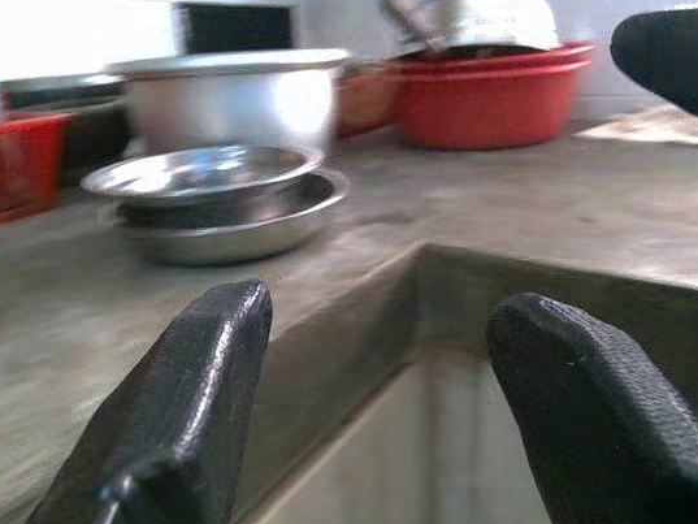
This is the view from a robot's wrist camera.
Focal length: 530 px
**Question:** Okay, the spot at <95, 20> versus the spot at <20, 497>: which one's closer to the camera?
**Answer:** The spot at <20, 497>.

**Question:** how far apart the spot at <20, 497> and the spot at <416, 393>
**Answer:** Close to 0.273 metres.

**Question:** How far into the scene is the spot at <16, 155>, counting from the camera?
**Answer:** Approximately 0.445 metres.

**Question:** how far away is the spot at <416, 393> from the camera in this shot
**Answer:** It's about 0.387 metres away.

**Question:** distance the spot at <95, 20> and the spot at <16, 155>
**Answer:** About 0.360 metres.

**Question:** What's the z-distance of the spot at <190, 276> from the camera?
**Answer:** 0.315 metres, roughly.

**Question:** Tell me whether the spot at <491, 463> is closer to the camera than the spot at <234, 239>. Reply YES or NO.
**Answer:** NO

**Question:** Determine the distance from the spot at <491, 463> to the spot at <190, 276>.
**Answer:** 0.277 metres or so.

